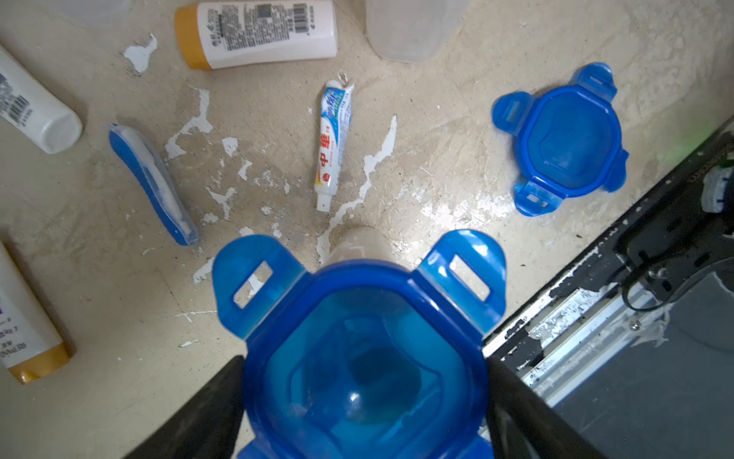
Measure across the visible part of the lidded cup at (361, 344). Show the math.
Physical size ≈ 7.8 cm
Edges: (246, 344), (481, 344)
Apparent size = 481 − 246 = 235 px
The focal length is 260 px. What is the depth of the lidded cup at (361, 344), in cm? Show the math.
Distance from the camera = focal length × physical size ÷ apparent size = 260 × 7.8 ÷ 235 = 8.6 cm
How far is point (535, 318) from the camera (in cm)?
24.3
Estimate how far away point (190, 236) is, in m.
0.221
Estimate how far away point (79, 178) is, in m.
0.226
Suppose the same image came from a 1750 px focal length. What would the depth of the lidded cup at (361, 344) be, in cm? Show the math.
Distance from the camera = focal length × physical size ÷ apparent size = 1750 × 7.8 ÷ 235 = 58.1 cm
